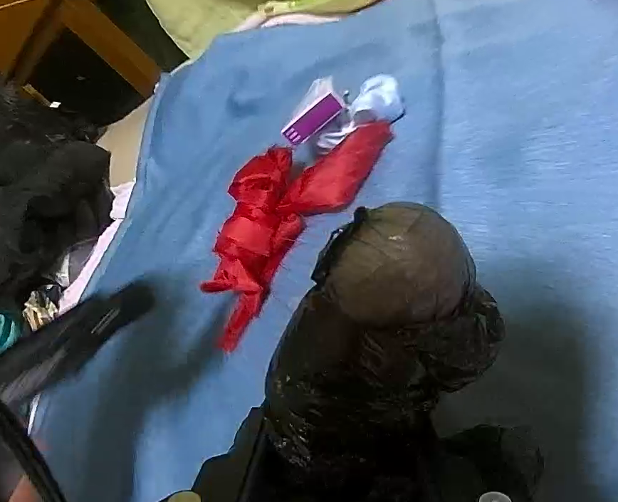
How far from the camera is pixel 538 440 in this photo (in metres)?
0.121

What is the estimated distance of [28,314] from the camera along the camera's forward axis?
606 millimetres

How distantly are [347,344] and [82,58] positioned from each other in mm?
1141

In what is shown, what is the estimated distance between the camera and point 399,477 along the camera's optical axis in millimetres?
93

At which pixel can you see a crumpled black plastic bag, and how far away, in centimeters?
[384,343], 8.1 centimeters

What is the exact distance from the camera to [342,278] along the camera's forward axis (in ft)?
0.276

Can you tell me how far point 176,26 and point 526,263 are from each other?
43.35 inches

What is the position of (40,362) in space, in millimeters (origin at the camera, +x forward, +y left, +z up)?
(157, 116, -44)

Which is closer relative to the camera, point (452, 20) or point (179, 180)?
point (452, 20)

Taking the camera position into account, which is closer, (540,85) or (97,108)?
(540,85)

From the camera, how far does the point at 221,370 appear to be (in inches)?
10.32

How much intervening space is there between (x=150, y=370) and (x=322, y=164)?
205mm

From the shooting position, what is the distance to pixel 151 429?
27.3 centimetres

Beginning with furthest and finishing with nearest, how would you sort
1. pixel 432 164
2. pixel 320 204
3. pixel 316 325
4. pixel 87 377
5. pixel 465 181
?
1. pixel 87 377
2. pixel 320 204
3. pixel 432 164
4. pixel 465 181
5. pixel 316 325

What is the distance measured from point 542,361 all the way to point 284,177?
0.216 m

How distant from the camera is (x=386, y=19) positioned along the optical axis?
0.477 m

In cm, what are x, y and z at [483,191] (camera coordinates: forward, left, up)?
(20.5, -8.6, 3.1)

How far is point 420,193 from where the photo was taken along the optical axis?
9.16 inches
